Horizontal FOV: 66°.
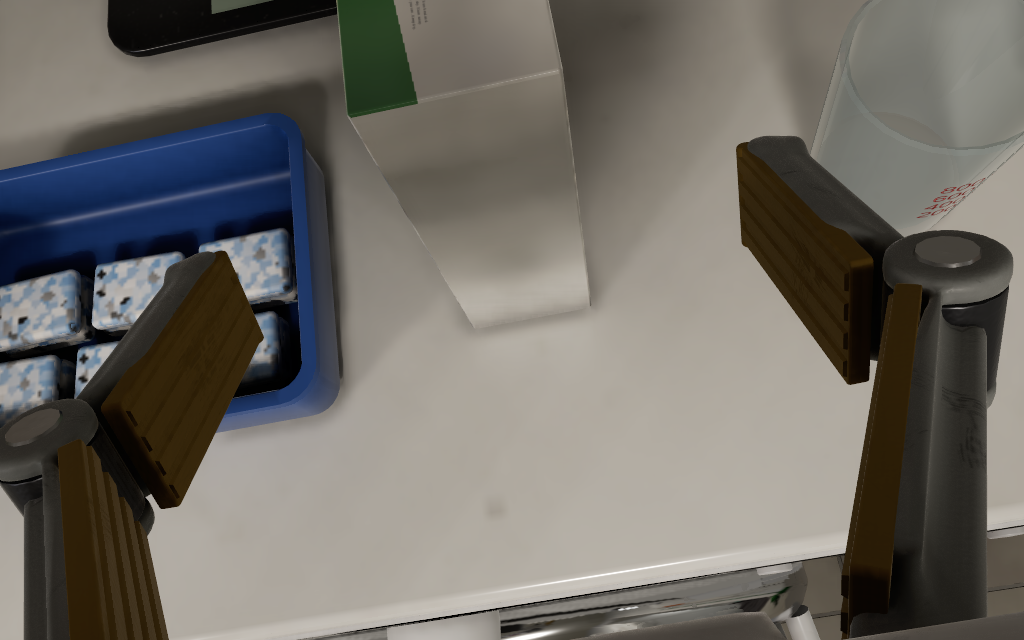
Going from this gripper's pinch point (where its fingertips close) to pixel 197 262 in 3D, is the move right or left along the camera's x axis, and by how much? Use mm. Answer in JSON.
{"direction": "left", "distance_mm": 63}

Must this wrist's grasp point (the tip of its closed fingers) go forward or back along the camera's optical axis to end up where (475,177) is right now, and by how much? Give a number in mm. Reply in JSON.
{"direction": "forward", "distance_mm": 40}

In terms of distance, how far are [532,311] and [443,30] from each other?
0.152 meters

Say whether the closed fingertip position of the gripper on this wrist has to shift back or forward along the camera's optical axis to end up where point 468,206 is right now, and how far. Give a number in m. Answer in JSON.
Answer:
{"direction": "forward", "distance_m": 0.055}

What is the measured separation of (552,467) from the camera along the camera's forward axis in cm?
30.6

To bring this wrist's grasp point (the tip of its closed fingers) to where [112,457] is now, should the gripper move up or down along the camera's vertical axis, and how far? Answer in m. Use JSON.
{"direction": "down", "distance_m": 0.035}

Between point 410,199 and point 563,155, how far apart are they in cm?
4.4

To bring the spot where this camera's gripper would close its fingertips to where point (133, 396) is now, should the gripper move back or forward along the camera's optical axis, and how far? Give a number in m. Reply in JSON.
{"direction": "back", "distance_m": 0.038}

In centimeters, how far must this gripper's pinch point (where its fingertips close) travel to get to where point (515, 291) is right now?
12.2

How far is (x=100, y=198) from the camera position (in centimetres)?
35.9

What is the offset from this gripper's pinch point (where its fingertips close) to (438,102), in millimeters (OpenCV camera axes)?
(-11, -37, 6)

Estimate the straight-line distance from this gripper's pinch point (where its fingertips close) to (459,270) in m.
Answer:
0.097

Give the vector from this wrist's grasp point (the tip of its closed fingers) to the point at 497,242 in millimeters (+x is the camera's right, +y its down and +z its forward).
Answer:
(1, -13, 80)

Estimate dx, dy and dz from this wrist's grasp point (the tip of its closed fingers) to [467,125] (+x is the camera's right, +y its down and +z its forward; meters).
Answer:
(-0.005, -0.034, 0.017)

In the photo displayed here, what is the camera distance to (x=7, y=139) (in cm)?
39.4

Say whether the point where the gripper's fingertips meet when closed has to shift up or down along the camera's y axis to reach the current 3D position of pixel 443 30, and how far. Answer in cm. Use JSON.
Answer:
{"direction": "up", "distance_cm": 5.5}

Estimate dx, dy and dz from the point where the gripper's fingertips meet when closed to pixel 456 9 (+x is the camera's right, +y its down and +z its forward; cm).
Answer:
(-0.7, -6.0, 1.1)

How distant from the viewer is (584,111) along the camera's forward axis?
0.354 metres

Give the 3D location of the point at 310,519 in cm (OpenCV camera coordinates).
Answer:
(-8.0, 7.9, 31.2)

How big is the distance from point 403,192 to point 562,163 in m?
0.044
